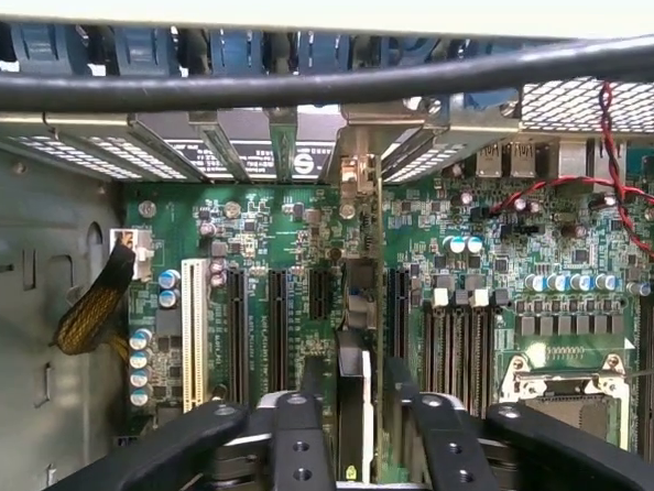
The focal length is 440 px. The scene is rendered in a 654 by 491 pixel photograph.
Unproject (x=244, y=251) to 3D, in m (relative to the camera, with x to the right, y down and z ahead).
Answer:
(-0.041, 0.003, 0.219)

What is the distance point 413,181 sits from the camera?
0.227 meters

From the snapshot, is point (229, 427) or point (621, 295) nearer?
point (229, 427)

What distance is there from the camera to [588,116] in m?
0.169

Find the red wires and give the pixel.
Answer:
[610, 154]

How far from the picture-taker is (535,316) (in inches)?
9.13

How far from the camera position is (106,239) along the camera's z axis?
0.207 meters

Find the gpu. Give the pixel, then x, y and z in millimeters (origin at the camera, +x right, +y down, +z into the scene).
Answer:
[358,394], at (10, 50, 143)

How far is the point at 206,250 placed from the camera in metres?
0.217

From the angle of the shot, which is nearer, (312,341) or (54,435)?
(54,435)

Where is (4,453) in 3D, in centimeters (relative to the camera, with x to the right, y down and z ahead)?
(-10.2, 6.6, 13.3)

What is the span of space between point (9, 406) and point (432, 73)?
0.157m

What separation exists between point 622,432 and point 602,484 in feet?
0.671

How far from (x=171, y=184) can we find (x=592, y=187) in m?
0.205

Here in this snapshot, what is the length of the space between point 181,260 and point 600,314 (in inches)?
8.88

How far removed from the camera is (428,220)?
228mm

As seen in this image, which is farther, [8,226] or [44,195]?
[44,195]

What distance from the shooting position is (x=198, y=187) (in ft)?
0.714

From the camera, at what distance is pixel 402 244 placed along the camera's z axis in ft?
0.743
